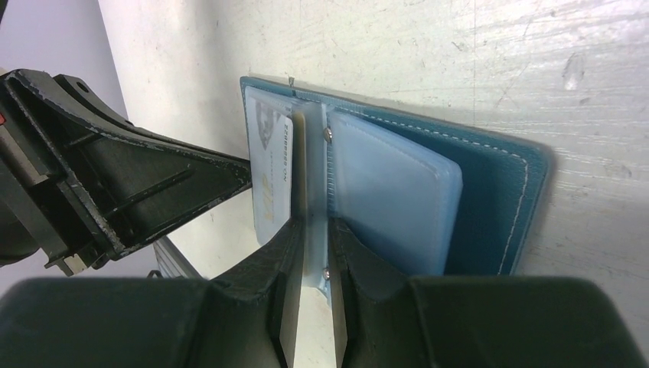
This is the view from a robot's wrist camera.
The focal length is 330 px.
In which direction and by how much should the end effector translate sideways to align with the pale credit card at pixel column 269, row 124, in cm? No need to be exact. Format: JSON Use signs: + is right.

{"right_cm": -2}

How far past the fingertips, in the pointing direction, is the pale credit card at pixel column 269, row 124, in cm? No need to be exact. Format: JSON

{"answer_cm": 4}

